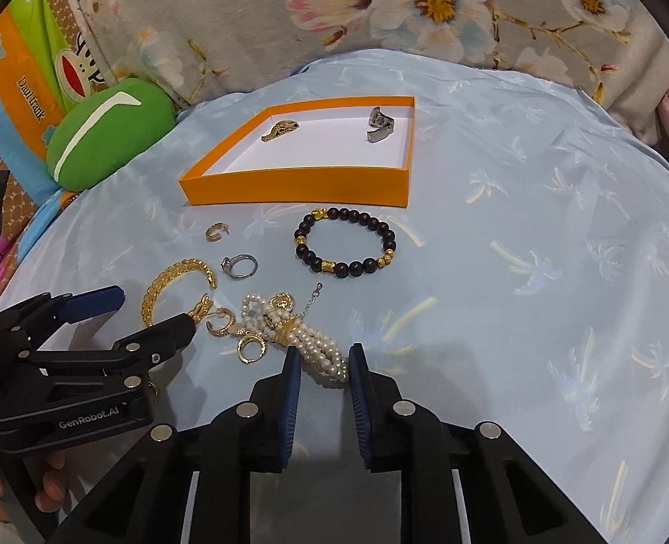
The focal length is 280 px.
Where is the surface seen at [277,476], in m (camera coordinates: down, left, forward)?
(0.085, 0.023, 0.094)

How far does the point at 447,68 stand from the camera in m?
0.356

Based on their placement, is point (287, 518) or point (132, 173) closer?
point (287, 518)

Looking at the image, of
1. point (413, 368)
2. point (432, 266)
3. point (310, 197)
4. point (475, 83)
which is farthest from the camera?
point (475, 83)

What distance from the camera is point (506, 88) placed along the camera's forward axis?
0.311 m

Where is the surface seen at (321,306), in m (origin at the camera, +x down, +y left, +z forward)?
(0.019, 0.007, 0.151)

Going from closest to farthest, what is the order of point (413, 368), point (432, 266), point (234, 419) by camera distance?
point (234, 419) → point (413, 368) → point (432, 266)

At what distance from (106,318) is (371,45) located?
1.864ft

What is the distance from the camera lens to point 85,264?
231 mm

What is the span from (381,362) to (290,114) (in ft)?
1.186

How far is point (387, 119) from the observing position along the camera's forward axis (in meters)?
0.296

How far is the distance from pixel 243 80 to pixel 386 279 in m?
0.580

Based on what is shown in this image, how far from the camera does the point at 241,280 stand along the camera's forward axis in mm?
173

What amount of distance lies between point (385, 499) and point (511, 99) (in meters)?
0.465

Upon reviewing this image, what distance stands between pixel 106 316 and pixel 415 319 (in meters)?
0.225

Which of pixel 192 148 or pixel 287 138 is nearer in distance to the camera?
pixel 287 138

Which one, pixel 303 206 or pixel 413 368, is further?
pixel 303 206

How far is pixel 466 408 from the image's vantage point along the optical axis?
10.3 cm

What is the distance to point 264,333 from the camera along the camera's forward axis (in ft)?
0.465

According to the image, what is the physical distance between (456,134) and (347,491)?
33.4cm

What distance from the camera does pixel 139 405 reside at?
0.262 ft

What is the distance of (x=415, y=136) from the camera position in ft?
0.918

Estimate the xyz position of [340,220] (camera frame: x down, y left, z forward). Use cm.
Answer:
(-3.6, -0.4, 19.9)
